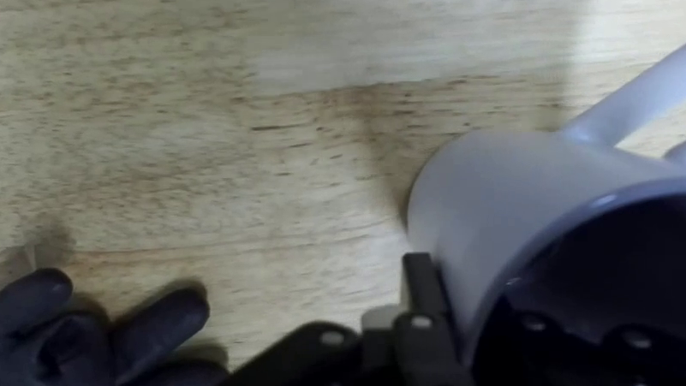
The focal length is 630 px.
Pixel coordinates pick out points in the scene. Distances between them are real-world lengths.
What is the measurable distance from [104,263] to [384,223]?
0.12m

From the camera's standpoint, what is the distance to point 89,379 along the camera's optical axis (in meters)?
0.25

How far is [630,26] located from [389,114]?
92mm

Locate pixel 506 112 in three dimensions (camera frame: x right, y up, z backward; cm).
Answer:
(6.2, 3.0, -24.1)

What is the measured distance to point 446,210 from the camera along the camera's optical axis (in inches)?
7.33

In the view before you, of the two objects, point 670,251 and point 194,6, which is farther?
point 194,6

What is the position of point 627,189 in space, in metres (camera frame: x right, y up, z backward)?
(0.056, 0.001, -0.125)

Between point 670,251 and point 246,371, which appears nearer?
point 246,371

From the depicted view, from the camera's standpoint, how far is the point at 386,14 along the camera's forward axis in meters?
0.23

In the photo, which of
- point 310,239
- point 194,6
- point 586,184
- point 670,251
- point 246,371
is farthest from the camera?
point 310,239

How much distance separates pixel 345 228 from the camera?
25.4 cm

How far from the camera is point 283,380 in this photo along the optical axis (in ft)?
0.35

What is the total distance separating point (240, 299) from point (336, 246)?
4.7 centimetres

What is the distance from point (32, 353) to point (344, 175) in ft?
0.47

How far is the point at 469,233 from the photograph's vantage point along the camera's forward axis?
0.519 ft

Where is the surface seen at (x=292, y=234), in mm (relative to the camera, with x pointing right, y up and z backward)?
(-21, -17, -255)

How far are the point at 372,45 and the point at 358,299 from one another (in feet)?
0.34

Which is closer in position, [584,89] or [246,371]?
[246,371]

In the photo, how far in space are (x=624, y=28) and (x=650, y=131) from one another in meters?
0.04

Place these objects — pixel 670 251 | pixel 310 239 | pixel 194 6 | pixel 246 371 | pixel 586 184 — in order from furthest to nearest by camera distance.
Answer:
pixel 310 239
pixel 194 6
pixel 670 251
pixel 586 184
pixel 246 371

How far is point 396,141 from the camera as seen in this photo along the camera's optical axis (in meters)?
0.24

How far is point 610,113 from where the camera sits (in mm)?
207

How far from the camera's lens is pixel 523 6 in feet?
0.76
